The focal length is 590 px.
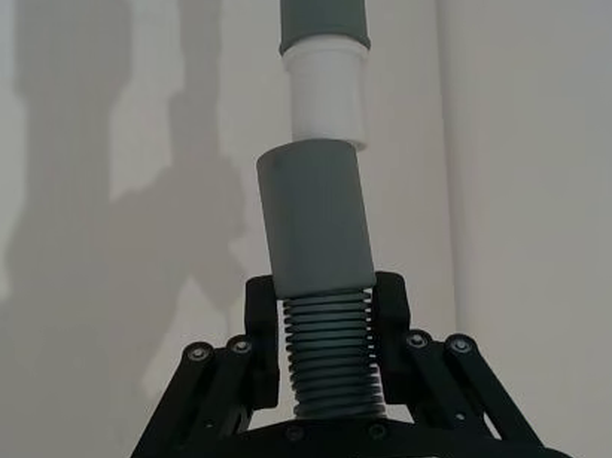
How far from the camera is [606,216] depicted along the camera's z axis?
16.33 inches

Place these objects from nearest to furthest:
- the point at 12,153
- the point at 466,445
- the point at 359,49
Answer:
1. the point at 466,445
2. the point at 359,49
3. the point at 12,153

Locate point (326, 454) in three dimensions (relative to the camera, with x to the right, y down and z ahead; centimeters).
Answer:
(0.4, 4.4, 11.4)

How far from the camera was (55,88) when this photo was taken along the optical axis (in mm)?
241

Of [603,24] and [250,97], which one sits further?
[603,24]

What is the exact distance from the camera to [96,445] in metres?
0.235

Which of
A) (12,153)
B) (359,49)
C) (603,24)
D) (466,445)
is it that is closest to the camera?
(466,445)

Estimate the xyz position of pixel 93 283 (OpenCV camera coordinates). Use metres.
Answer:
(-0.089, 0.023, 0.243)

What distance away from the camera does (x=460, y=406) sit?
0.126 meters

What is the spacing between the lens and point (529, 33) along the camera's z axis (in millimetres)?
436

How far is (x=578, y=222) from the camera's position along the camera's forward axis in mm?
425

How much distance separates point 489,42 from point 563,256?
172 mm

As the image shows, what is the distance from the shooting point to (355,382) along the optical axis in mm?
144

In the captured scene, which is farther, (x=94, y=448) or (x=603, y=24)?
(x=603, y=24)

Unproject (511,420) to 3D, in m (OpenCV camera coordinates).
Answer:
(0.044, 0.041, 0.125)

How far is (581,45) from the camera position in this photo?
41.9 cm

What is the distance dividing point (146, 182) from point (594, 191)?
31.8 cm

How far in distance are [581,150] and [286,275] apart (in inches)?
13.65

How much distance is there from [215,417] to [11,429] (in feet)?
0.421

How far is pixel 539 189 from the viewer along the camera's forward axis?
1.438ft

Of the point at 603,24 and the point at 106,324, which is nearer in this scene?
the point at 106,324

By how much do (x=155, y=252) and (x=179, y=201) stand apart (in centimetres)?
2.6

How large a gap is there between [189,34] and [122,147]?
6.5 cm
